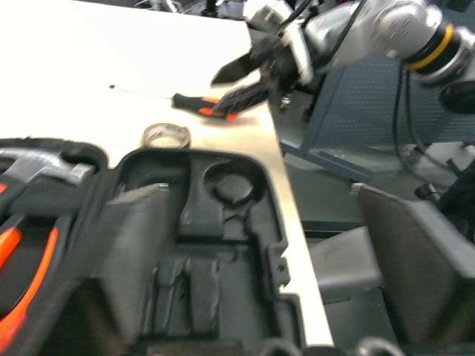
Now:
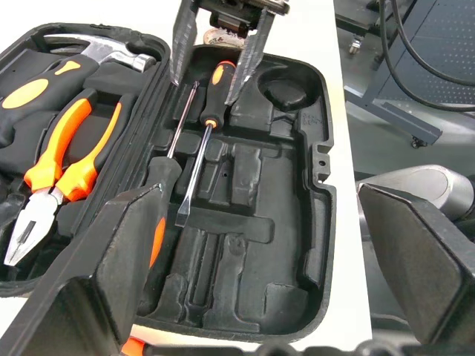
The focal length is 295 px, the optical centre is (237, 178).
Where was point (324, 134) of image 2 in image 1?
[277, 233]
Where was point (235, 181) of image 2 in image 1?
[195, 306]
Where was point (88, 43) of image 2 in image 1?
[15, 159]
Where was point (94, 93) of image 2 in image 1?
[23, 220]
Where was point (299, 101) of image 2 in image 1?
[247, 196]
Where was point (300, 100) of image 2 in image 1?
[249, 194]
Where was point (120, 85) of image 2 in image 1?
[55, 205]
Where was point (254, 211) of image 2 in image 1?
[219, 334]
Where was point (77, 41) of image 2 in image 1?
[2, 157]
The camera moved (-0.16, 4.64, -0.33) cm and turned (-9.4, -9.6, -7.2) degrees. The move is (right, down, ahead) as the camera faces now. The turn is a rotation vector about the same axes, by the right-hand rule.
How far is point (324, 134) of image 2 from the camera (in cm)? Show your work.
Match in image 1: (277, 233)
Lens distortion: small
Without the rotation = (277, 233) rotated by (9.4, 9.6, 7.2) degrees = (323, 193)
Disparity in y = 193 - 134 = 59 px
Pixels from centre = 193 - 178 = 15 px
Depth = (focal length · move down - pixels from centre · move ahead) / disparity = (295 · 4.64 - 15 · (-0.33)) / 59 = (1368.8 - (-4.95)) / 59 = 1373.75 / 59 = 23.3 cm
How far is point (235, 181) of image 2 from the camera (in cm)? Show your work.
Match in image 1: (195, 306)
Lens distortion: small
Without the rotation = (195, 306) rotated by (9.4, 9.6, 7.2) degrees = (234, 248)
Disparity in y = 248 - 181 = 67 px
Pixels from centre = 248 - 178 = 70 px
Depth = (focal length · move down - pixels from centre · move ahead) / disparity = (295 · 4.64 - 70 · (-0.33)) / 67 = (1368.8 - (-23.1)) / 67 = 1391.9 / 67 = 20.8 cm
